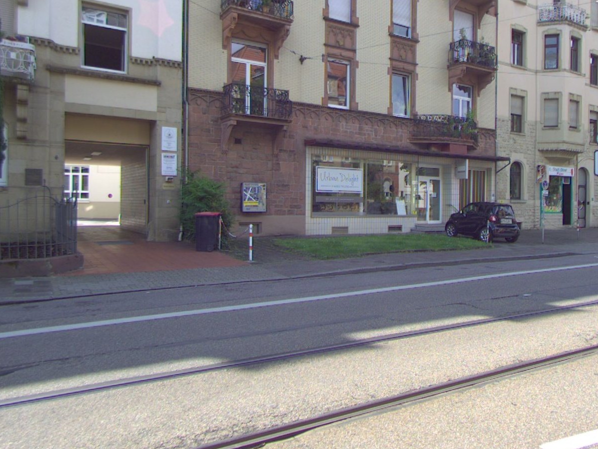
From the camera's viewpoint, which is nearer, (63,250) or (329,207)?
(63,250)

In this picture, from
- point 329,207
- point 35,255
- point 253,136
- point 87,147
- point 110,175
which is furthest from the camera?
point 110,175

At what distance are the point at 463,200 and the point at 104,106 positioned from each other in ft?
56.5

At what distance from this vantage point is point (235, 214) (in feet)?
59.5

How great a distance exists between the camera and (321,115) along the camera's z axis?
19.8 m

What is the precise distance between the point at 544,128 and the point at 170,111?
67.7ft

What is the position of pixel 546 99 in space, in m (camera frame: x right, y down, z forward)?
(13.80, -6.68, 26.60)

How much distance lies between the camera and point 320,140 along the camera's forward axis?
741 inches

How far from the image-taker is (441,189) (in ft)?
78.7

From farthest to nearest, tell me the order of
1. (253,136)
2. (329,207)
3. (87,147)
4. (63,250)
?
1. (329,207)
2. (87,147)
3. (253,136)
4. (63,250)

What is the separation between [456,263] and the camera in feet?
40.9

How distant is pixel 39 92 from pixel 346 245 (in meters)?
9.90

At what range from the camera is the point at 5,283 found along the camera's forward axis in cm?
875

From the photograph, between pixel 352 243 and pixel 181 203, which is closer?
pixel 352 243

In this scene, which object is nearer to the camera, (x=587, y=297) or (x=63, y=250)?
(x=587, y=297)

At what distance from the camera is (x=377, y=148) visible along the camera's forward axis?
70.1 ft

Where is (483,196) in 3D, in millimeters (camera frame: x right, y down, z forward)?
(9712, -1414, 25398)

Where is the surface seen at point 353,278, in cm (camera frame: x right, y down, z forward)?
(112, 105, 998)

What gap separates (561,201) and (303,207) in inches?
717

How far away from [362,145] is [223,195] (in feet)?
23.7

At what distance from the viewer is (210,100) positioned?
17.5m

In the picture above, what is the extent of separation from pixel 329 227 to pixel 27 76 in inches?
458

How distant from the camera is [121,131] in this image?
1666cm
